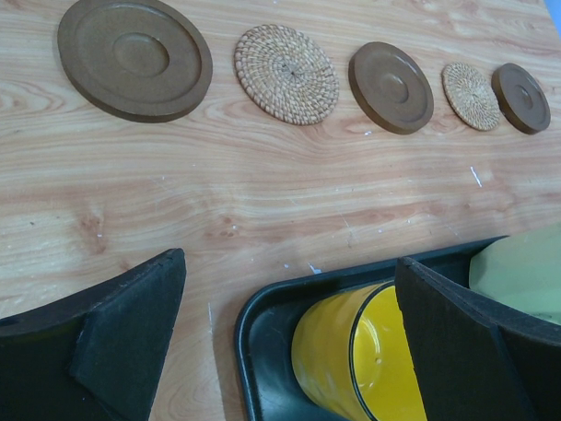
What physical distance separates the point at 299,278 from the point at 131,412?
16.9 centimetres

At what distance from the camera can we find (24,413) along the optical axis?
0.066 metres

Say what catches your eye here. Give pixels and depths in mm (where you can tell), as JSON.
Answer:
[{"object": "dark coaster", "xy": [134, 54], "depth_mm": 280}, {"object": "yellow cup", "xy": [359, 361]}]

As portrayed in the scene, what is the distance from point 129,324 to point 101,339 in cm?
1.4

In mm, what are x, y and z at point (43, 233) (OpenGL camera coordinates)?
(-147, -14, -224)

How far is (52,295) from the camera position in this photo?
21.7 centimetres

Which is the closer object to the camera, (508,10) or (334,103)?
(334,103)

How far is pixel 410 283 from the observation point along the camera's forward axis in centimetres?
12.9

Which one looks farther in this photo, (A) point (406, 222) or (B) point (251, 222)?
(A) point (406, 222)

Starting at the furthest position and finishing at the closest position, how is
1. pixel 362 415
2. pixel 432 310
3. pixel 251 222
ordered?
pixel 251 222, pixel 362 415, pixel 432 310

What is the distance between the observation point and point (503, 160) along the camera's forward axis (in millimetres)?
451

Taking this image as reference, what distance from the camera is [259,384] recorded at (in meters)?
0.247

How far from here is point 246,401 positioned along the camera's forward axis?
0.224 meters

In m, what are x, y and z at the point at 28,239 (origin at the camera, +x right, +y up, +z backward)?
(-0.153, -0.017, -0.220)

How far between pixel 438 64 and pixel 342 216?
0.907ft

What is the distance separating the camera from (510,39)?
1.830 ft

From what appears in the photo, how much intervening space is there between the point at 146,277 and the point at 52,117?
196 mm

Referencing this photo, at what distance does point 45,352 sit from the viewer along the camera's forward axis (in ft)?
0.219
